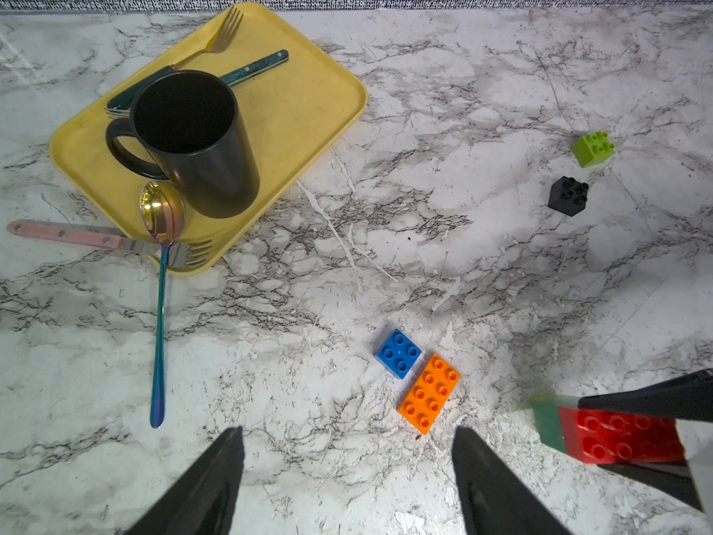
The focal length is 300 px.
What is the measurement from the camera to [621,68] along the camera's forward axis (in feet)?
1.46

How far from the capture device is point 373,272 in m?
0.31

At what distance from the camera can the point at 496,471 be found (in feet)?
0.24

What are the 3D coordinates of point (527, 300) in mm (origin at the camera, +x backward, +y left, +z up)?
(-326, -180, -33)

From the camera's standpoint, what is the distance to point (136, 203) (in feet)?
0.98

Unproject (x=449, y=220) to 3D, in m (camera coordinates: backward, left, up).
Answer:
(-0.340, -0.103, 0.049)

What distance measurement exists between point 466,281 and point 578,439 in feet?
0.50

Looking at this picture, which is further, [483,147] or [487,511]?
[483,147]

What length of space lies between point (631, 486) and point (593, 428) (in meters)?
0.15

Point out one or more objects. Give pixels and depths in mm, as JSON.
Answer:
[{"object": "lime brick", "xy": [594, 148], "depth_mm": 373}, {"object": "black brick", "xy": [568, 195], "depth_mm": 349}, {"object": "black mug", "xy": [193, 139], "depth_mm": 286}, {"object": "blue brick", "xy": [398, 353], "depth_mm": 274}, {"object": "red toy brick", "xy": [619, 435], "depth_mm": 204}, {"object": "yellow tray", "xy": [300, 106], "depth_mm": 351}]

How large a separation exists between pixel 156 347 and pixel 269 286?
111mm

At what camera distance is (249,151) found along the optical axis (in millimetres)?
275

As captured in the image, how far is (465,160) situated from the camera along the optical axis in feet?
1.20

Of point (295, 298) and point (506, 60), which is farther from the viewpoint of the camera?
point (506, 60)

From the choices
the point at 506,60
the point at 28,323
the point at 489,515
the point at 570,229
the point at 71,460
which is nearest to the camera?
the point at 489,515

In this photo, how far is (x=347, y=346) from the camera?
28.8 centimetres

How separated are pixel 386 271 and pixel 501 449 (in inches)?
7.37

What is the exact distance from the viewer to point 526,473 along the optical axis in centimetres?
27.7
